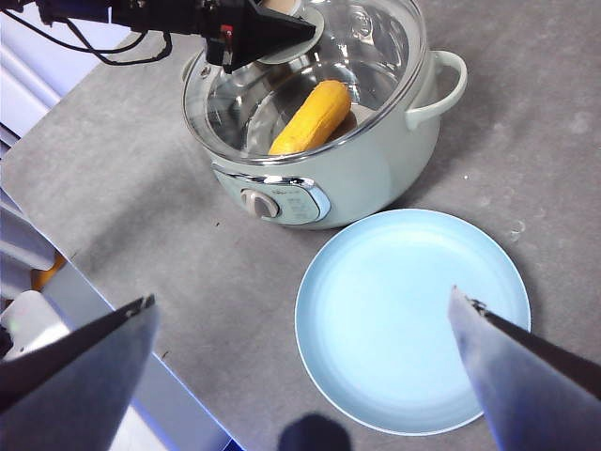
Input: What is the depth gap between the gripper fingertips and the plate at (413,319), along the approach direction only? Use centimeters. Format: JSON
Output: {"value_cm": 20.9}
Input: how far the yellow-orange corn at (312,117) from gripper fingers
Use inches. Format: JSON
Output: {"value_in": 12.9}
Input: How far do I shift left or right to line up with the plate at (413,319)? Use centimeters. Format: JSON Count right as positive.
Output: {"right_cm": 9.6}
